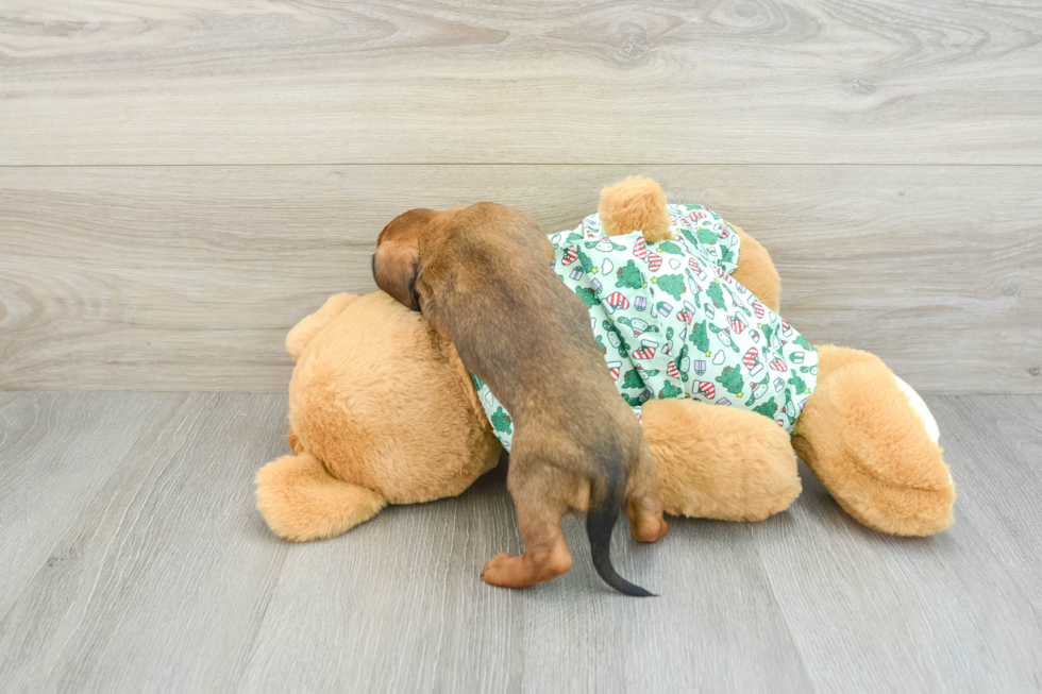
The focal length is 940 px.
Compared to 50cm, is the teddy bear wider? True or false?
false
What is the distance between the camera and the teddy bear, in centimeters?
Maybe 60.2cm.
